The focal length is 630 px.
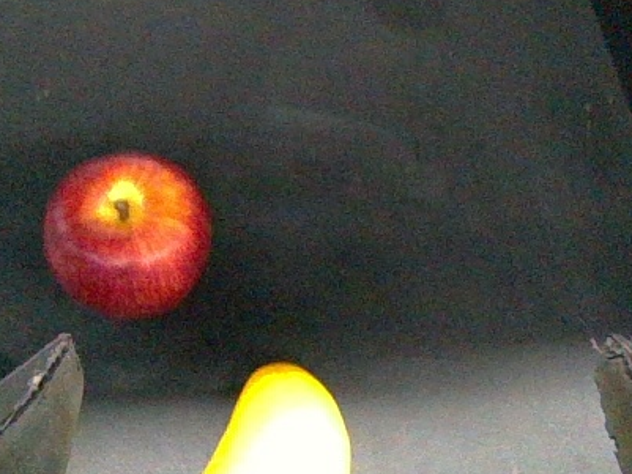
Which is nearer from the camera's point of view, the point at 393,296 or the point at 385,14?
the point at 393,296

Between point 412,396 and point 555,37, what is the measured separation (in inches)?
10.91

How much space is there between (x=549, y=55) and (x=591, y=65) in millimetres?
30

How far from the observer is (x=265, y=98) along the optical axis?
39.3 cm

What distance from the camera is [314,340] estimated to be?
13.09 inches

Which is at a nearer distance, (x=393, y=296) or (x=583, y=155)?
(x=393, y=296)

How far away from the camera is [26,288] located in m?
0.32

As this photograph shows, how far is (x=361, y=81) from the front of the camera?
408mm

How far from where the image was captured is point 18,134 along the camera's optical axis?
1.186ft

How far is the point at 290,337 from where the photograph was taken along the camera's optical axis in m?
0.33

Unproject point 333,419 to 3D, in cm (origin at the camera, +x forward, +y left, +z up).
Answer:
(27.7, -0.7, -7.9)

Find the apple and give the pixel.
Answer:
(130, 235)

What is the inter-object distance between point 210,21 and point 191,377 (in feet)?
0.78

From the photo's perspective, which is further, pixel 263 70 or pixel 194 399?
pixel 263 70

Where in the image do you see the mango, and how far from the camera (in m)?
(268, 471), 0.258 m

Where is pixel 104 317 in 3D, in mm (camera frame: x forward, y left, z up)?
(320, 109, -42)

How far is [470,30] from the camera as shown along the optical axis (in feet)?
1.43

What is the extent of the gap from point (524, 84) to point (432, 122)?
2.93 inches

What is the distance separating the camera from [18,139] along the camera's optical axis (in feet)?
1.18
